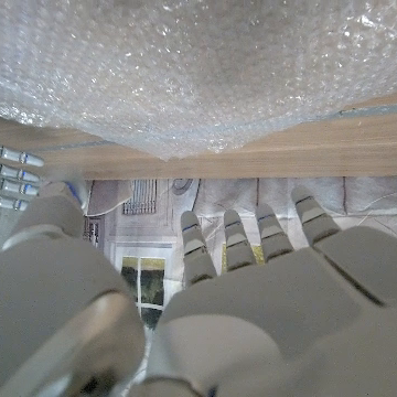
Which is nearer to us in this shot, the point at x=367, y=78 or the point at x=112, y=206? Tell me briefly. The point at x=367, y=78, it seems.
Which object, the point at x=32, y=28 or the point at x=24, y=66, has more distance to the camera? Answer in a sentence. The point at x=24, y=66 is more distant.
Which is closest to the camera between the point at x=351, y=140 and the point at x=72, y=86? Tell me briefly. Looks like the point at x=72, y=86.
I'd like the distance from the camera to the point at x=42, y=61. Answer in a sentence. The depth is 0.252 m.
